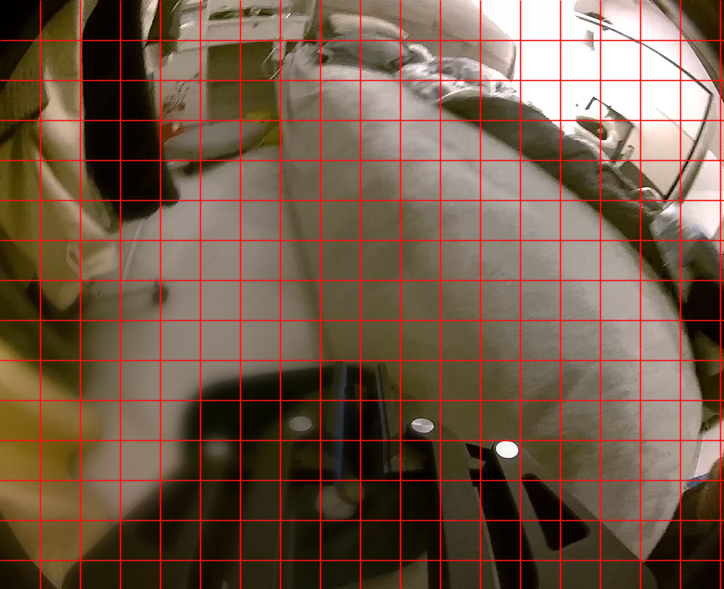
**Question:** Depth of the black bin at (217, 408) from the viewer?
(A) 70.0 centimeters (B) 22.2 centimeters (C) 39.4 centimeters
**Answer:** B

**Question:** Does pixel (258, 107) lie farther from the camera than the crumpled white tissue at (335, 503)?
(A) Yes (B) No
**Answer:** A

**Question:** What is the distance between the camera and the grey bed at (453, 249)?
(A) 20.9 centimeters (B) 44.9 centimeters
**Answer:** A

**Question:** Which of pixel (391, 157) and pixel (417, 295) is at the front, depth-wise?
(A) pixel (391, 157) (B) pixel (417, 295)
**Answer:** B

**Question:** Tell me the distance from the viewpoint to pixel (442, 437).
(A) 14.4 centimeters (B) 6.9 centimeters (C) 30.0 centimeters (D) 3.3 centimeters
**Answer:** B

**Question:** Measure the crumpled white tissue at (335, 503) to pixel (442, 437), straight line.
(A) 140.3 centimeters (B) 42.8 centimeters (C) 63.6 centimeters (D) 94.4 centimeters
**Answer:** B

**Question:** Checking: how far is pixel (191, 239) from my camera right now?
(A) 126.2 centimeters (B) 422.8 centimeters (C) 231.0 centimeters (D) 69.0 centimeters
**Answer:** D

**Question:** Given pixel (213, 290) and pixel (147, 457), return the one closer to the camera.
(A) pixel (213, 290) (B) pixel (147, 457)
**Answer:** B

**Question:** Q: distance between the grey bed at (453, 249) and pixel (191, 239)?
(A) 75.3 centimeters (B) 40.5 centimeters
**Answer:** A

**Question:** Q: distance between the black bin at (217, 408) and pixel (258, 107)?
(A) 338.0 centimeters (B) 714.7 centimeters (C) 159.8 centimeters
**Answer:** C

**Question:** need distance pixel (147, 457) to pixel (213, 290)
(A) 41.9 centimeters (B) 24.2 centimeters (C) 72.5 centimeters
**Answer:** A

